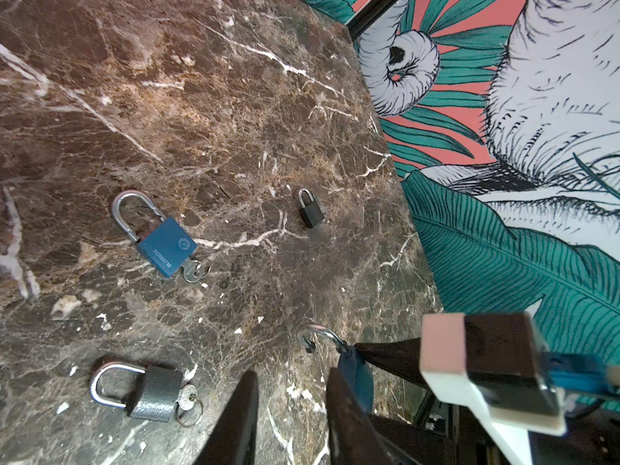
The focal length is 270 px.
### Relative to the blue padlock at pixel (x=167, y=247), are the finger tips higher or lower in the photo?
Lower.

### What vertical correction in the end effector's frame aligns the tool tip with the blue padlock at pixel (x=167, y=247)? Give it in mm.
25 millimeters down.

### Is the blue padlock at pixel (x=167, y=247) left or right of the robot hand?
Left.

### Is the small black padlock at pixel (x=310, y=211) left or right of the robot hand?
Right.

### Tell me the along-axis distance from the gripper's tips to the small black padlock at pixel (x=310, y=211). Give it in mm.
Approximately 272 millimeters.

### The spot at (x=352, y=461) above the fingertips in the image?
No.

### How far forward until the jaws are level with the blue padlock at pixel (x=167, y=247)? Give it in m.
Approximately 0.134 meters.

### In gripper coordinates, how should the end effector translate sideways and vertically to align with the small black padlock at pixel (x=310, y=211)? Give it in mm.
34 millimeters right; 53 millimeters down.

